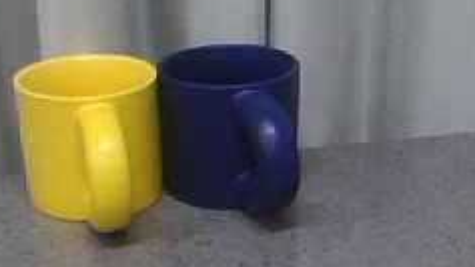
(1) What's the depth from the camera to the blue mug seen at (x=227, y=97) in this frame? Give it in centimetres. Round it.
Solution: about 57 cm
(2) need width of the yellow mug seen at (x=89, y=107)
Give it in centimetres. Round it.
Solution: about 8 cm
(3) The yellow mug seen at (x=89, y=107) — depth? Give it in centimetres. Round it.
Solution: about 57 cm
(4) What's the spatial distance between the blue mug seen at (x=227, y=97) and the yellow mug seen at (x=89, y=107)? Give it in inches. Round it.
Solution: about 3 in
